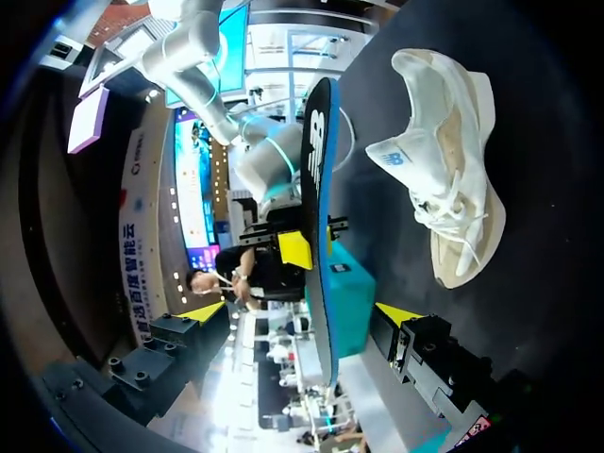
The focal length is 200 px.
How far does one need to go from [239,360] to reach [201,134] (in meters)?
7.427

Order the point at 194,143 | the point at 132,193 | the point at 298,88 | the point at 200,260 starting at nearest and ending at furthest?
the point at 298,88
the point at 132,193
the point at 194,143
the point at 200,260

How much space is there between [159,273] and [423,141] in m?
7.020

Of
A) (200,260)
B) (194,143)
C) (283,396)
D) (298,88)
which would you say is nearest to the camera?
(298,88)

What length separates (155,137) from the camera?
165.40 inches

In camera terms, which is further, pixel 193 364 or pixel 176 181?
pixel 176 181

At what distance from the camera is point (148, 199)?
184.19 inches

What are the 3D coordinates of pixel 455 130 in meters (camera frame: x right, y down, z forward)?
(0.131, -0.085, 0.114)

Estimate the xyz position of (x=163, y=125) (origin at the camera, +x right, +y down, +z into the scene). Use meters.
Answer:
(-3.949, -3.039, 4.172)

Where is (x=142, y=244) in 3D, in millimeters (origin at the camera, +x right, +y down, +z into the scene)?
(-5073, 440, 4914)

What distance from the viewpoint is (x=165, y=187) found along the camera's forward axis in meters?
5.422

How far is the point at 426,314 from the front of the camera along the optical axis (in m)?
0.290

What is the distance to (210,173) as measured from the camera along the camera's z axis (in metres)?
6.033

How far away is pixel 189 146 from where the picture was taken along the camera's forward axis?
5.537 metres

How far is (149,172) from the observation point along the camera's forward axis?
176.81 inches

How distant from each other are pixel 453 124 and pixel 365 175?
16.05 inches

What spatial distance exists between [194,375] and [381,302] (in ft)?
1.612

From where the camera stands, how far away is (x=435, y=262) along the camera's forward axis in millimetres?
207

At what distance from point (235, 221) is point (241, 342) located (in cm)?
421.0

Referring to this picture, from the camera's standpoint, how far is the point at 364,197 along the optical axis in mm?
532

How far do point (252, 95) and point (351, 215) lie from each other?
2840mm

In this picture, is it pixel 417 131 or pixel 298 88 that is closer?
pixel 417 131

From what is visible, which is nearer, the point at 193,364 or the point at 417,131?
the point at 193,364
